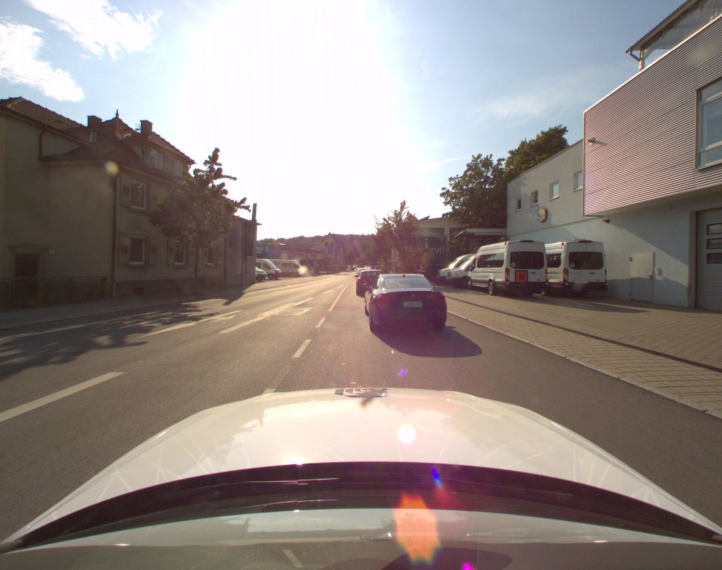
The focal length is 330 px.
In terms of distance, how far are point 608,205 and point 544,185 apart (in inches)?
305

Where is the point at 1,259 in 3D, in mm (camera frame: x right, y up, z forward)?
(-15733, 1101, 13974)

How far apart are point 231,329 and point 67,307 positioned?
31.5ft

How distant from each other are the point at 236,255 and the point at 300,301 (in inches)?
546

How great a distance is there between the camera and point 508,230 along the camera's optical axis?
88.6 feet

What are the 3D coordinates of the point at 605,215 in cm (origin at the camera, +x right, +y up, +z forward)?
(1210, 340, 1605)

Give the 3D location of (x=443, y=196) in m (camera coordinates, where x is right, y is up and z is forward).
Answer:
(8.21, 8.74, 32.05)

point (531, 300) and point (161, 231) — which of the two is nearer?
point (531, 300)

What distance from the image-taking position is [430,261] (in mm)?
30976

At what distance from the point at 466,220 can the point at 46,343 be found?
28.8 meters

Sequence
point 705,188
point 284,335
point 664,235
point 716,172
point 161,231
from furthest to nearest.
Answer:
1. point 161,231
2. point 664,235
3. point 705,188
4. point 716,172
5. point 284,335

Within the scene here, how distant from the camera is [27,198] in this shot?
14.6 meters

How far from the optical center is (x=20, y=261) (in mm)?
14856

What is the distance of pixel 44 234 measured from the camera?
15.4 m

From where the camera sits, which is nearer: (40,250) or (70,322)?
(70,322)

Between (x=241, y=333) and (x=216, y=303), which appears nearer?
(x=241, y=333)

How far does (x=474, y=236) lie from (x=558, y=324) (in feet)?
77.9

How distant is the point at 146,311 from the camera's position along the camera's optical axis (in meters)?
12.5

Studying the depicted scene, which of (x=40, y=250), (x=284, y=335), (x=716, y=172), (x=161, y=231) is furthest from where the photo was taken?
(x=161, y=231)

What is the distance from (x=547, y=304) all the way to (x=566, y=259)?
427 cm

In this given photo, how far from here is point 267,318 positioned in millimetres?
10371

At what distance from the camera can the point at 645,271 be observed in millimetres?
13862

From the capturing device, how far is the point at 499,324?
27.8ft
